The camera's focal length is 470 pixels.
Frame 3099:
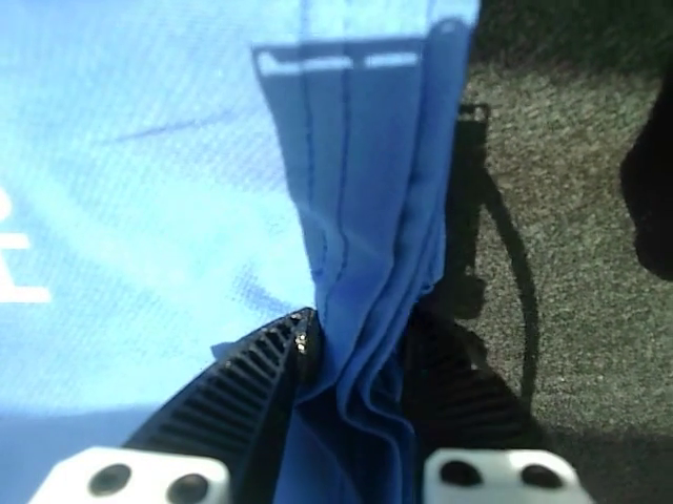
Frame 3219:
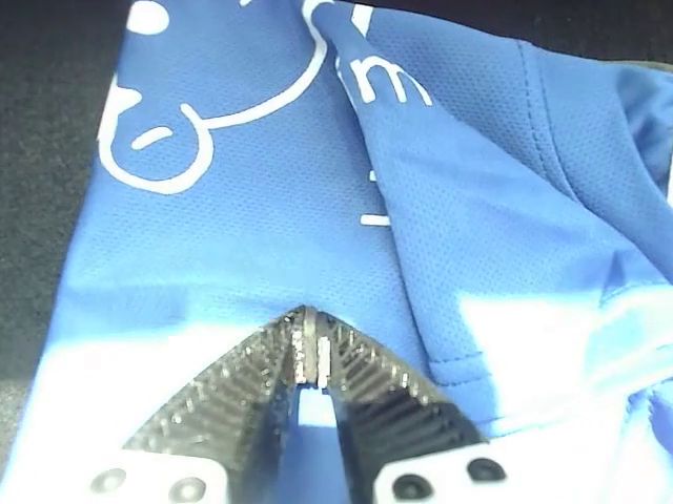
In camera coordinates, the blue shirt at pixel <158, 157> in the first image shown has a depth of 10.2 centimetres.
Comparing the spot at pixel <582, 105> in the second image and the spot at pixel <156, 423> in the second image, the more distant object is the spot at pixel <582, 105> in the second image.
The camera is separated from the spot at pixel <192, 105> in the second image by 14.6 centimetres.
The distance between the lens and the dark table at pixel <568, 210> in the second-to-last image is 9.5 centimetres.
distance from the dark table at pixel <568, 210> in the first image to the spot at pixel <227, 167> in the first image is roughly 7.1 centimetres
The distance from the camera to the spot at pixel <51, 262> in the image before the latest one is 11.0 centimetres.
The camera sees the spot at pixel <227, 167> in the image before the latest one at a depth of 10.3 centimetres.
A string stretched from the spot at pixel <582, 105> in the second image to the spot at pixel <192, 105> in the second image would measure 12.0 centimetres.
